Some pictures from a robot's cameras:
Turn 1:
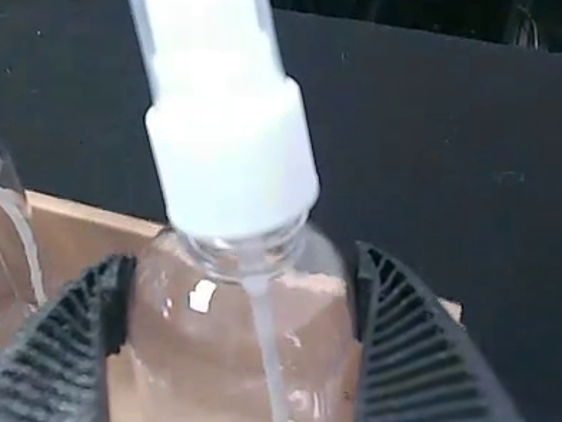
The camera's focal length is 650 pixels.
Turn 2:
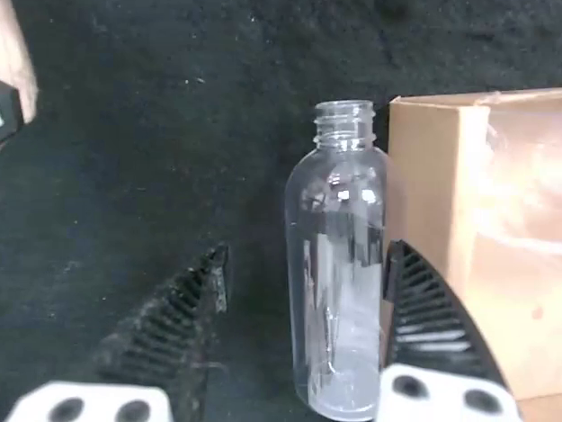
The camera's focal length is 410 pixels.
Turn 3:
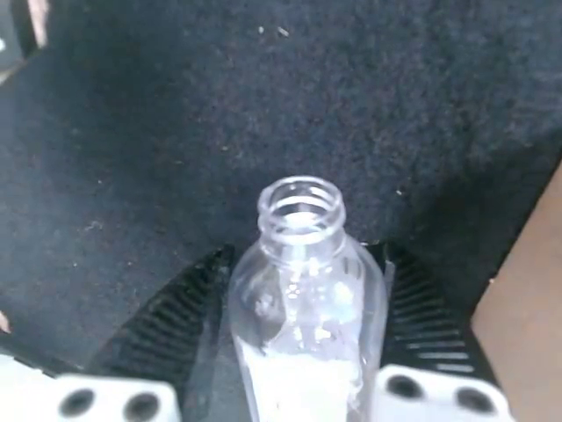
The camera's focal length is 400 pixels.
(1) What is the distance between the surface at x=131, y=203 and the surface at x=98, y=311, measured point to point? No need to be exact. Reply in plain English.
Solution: They're about 0.06 meters apart.
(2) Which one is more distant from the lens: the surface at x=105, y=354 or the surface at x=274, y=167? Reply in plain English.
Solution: The surface at x=274, y=167 is further away.
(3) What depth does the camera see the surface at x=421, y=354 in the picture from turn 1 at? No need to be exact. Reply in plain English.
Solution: Looks like 0.10 meters.
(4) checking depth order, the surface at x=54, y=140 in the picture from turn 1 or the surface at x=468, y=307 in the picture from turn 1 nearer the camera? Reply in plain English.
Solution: It looks like the surface at x=468, y=307 in the picture from turn 1 is nearer.
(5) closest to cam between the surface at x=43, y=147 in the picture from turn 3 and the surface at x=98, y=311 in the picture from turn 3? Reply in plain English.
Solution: The surface at x=43, y=147 in the picture from turn 3 is in front.
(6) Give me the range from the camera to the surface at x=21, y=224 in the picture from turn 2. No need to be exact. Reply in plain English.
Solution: The surface at x=21, y=224 in the picture from turn 2 sits about 0.15 meters away.
